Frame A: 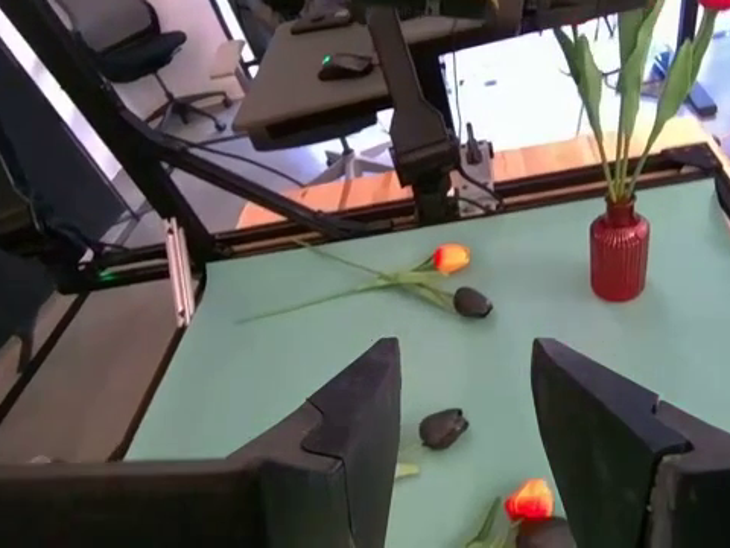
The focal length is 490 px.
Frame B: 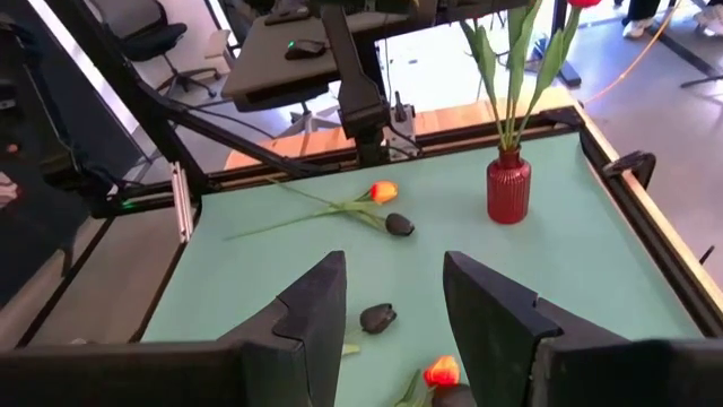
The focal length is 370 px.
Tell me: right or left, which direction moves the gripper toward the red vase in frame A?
Right.
